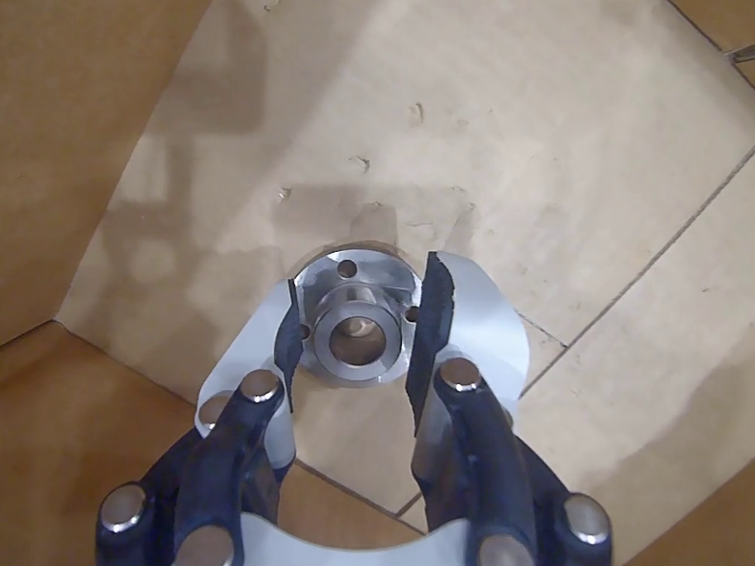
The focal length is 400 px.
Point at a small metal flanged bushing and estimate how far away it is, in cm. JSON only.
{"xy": [358, 299], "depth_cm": 12.8}
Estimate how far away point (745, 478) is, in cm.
16.7
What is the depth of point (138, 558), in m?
0.062
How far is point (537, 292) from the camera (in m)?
0.149
